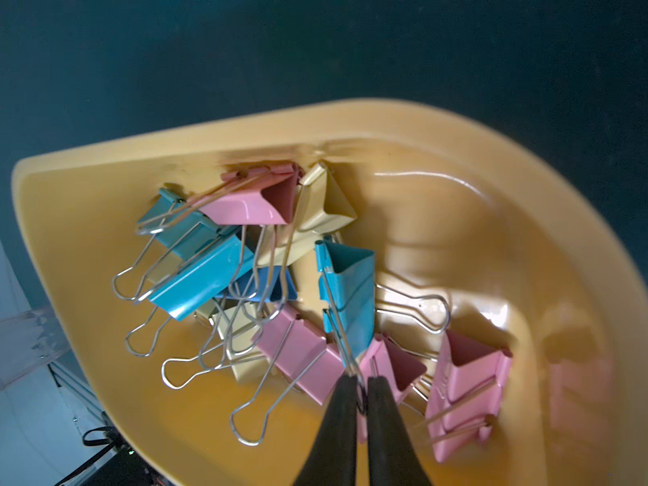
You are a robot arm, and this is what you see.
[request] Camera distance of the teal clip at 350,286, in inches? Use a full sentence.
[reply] Along the camera's viewing axis, the teal clip at 350,286 is 4.3in out.
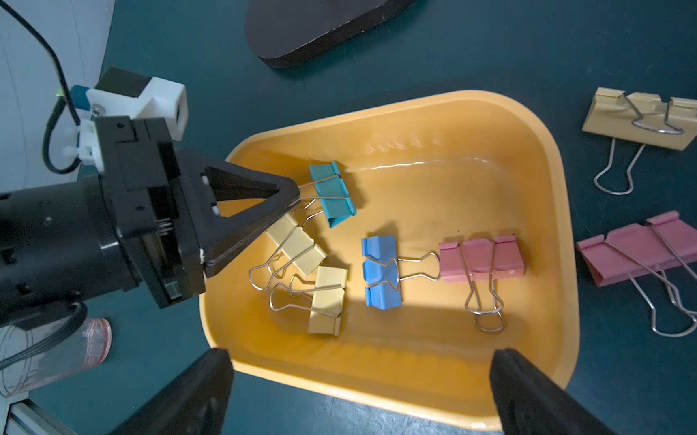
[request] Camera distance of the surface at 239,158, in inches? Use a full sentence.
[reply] Along the camera's viewing axis, the surface at 239,158 is 9.4in out.
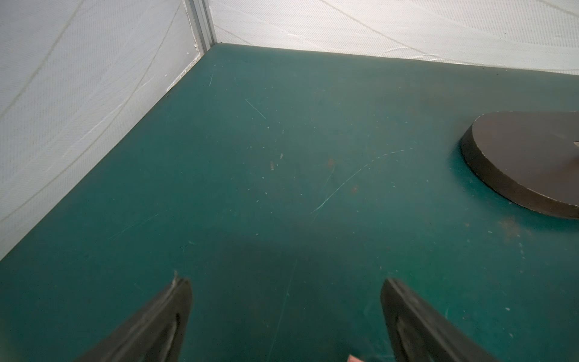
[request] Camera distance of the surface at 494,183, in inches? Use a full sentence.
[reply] Along the camera's viewing axis, the surface at 494,183 is 7.3in out.
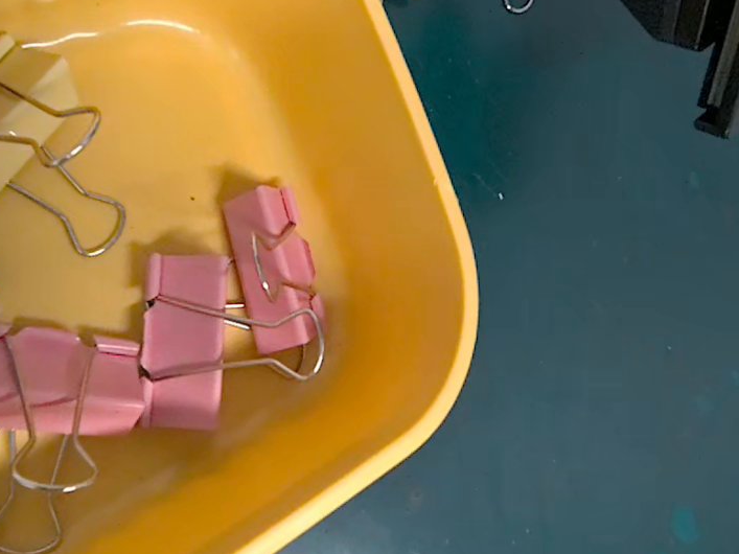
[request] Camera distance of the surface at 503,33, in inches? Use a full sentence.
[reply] Along the camera's viewing axis, the surface at 503,33 is 12.7in out.
